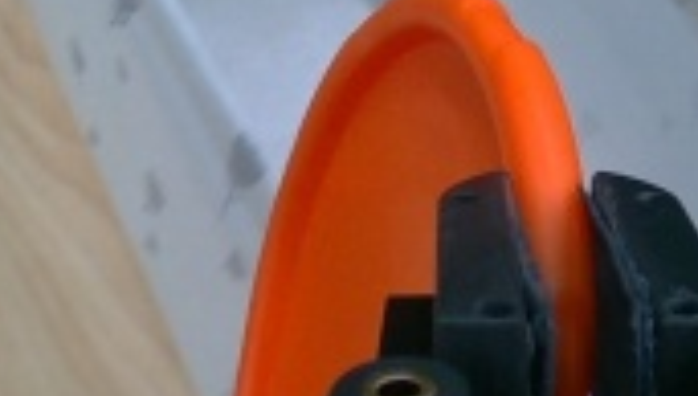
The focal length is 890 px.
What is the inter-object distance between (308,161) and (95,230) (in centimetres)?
29.1

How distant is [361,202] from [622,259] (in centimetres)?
13.0

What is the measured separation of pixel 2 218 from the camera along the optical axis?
48.1 cm

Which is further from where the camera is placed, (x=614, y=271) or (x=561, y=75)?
(x=561, y=75)

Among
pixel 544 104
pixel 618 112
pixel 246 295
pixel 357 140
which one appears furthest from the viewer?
pixel 618 112

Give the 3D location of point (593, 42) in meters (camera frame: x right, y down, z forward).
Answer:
(0.149, -0.095, 0.525)

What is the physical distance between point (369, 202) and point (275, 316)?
1.83 inches

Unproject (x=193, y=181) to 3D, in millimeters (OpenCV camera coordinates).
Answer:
(-58, -6, 352)

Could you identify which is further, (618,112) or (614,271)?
(618,112)

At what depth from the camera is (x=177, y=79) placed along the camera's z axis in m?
0.34

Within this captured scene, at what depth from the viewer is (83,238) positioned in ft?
1.59

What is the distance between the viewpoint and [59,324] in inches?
18.15

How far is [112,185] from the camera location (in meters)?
0.48

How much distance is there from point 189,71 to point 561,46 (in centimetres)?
29.9

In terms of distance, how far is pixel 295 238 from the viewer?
234 millimetres

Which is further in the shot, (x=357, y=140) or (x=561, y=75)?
(x=561, y=75)

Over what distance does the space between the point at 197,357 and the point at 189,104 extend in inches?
5.64

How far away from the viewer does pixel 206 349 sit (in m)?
0.41

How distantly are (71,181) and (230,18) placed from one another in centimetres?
15.0

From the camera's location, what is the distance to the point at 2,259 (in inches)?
18.53

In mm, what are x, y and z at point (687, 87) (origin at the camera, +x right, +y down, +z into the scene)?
(189, -61, 472)

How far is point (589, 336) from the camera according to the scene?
93mm

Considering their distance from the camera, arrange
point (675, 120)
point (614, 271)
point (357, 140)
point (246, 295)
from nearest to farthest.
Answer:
point (614, 271), point (357, 140), point (246, 295), point (675, 120)
